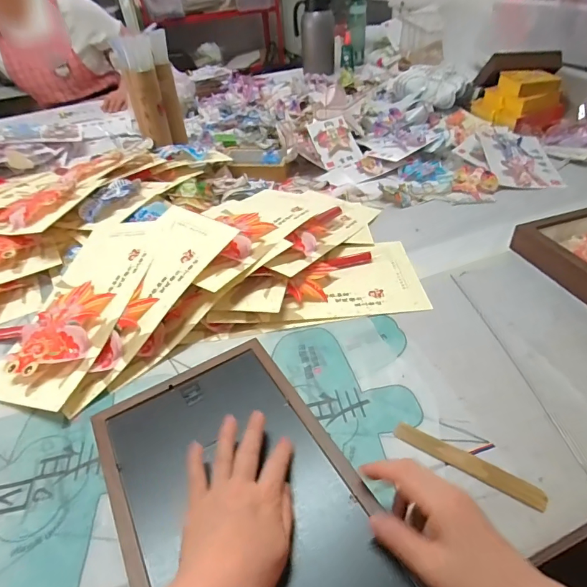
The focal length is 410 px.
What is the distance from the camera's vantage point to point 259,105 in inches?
52.82

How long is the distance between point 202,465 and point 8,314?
49.1cm

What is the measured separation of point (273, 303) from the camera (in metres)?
0.575

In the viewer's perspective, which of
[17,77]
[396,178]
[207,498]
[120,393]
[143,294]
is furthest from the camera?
[17,77]

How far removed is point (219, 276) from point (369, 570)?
1.250ft

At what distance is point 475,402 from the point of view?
473 mm

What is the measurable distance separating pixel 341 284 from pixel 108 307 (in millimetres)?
340

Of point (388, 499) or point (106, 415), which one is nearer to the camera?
point (388, 499)

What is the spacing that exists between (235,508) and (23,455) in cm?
30.0

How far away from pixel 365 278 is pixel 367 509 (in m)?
0.368

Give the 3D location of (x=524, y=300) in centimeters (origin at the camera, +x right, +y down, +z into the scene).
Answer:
(33.0, 1.0, 58.1)

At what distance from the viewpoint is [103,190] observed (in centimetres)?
78.9

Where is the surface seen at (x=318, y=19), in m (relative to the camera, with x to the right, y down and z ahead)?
(0.101, -1.100, 1.631)

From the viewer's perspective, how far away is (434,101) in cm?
113.6

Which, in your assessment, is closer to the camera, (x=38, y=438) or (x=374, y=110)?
(x=38, y=438)

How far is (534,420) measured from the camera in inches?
17.31

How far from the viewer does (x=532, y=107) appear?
1.045 meters

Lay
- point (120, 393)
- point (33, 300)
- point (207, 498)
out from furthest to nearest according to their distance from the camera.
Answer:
1. point (33, 300)
2. point (120, 393)
3. point (207, 498)

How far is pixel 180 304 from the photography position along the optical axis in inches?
22.87

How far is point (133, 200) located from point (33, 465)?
50.3cm

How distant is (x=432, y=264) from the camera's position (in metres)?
0.666

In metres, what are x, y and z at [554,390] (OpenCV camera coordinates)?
(0.300, 0.111, 0.467)

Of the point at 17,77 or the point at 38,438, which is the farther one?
the point at 17,77
